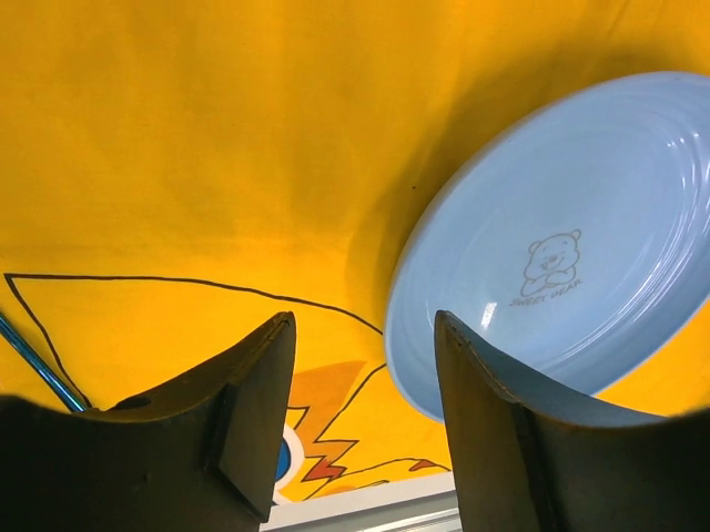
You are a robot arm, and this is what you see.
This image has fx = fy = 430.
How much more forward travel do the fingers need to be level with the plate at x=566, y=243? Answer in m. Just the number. 0.072
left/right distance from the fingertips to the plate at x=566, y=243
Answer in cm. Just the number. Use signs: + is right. +10.4
